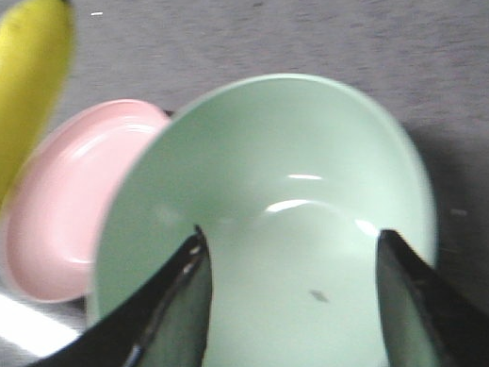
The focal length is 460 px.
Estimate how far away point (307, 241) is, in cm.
32.0
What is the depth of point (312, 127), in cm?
29.7
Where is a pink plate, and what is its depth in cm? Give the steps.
Position in the image: (52, 220)
Edges: (24, 294), (118, 100)
Span in the image = √((118 - 24)² + (294 - 100)²) = 216 px
True span ≈ 19.0 cm
Depth = focal length · true span / span in the image = 460 · 19.0 / 216 = 40.5 cm
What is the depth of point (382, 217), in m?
0.288
